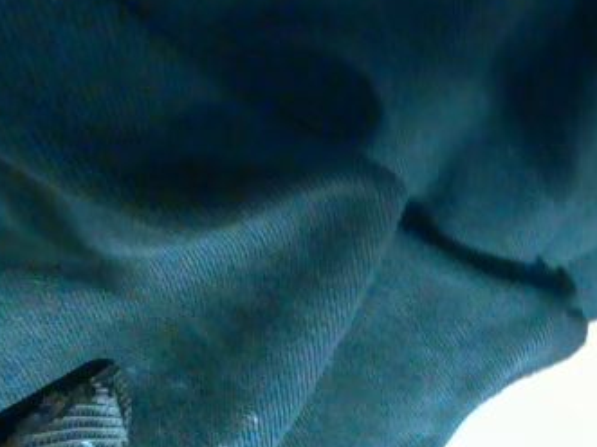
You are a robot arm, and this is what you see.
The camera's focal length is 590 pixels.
Query: Along the gripper's pointing direction, how far is the fingertip plane from the dark fabric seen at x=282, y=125? A rough figure will do.
Result: 4 cm
Query: Work out how far left or right the dark fabric is from the claw. A rough figure will do.
Result: 2 cm left
